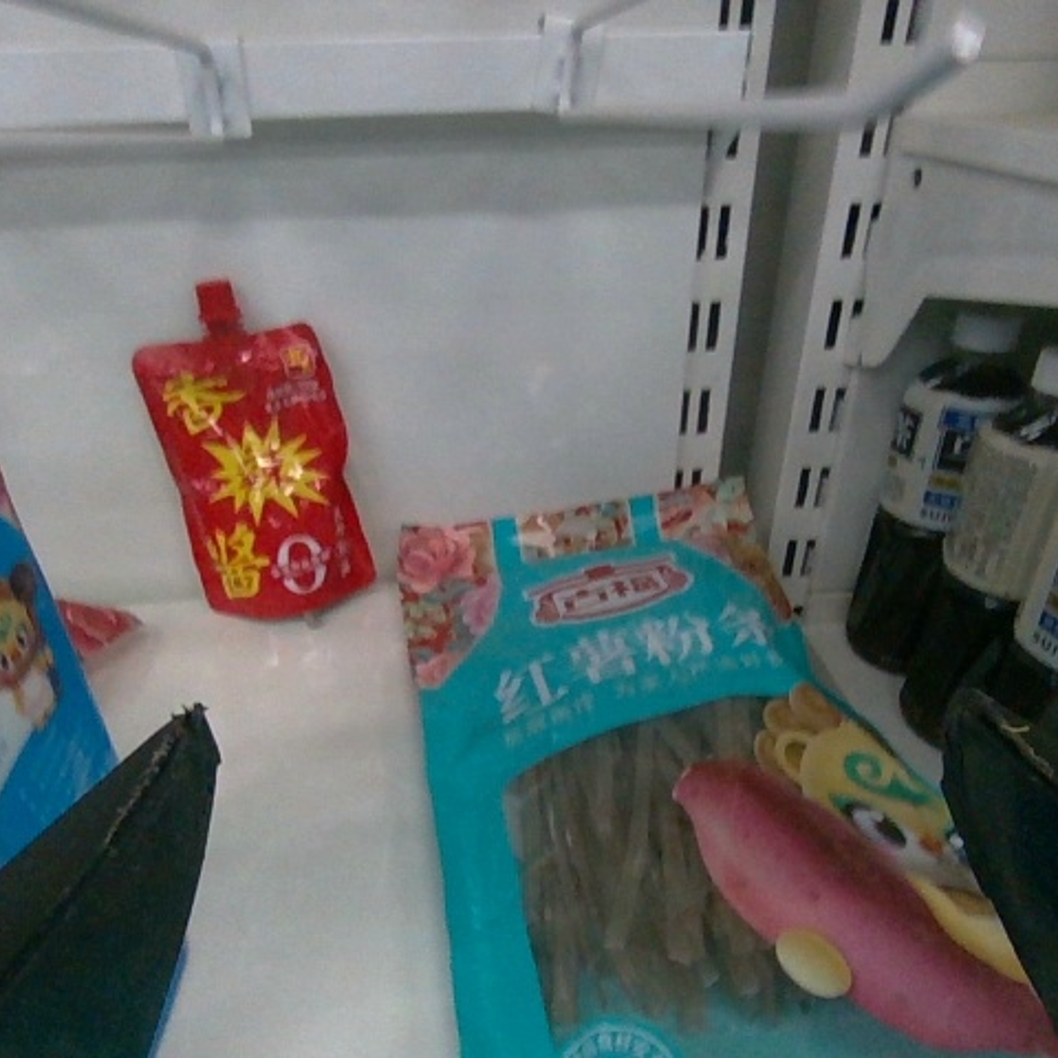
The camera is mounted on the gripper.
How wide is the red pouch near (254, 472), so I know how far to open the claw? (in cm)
9.0 centimeters
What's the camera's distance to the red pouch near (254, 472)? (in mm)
452 millimeters
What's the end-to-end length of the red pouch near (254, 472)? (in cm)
17.3 centimeters
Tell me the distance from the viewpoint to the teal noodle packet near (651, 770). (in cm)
32.1 centimeters
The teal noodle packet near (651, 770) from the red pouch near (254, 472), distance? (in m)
0.252 meters
